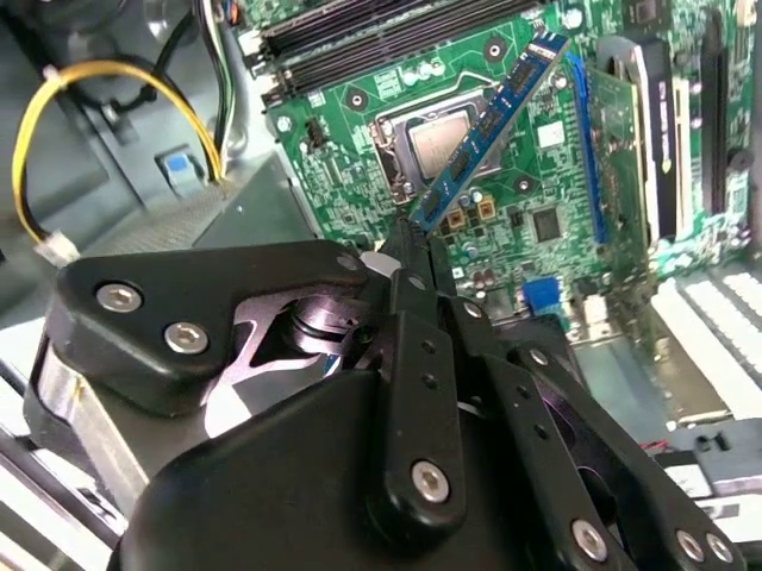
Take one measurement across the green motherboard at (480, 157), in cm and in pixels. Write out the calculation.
True span ~ 25.2 cm
Opposite edges: (288, 157), (750, 157)
Apparent span = 750 - 288 = 462 px
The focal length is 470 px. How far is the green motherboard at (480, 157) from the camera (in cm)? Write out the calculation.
Distance = focal length * true span / apparent span = 470 * 25.2 / 462 = 25.6 cm
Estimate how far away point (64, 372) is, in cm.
7.4
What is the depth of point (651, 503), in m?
0.087
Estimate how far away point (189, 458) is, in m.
0.061
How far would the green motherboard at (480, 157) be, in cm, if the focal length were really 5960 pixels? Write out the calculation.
Distance = focal length * true span / apparent span = 5960 * 25.2 / 462 = 325.1 cm
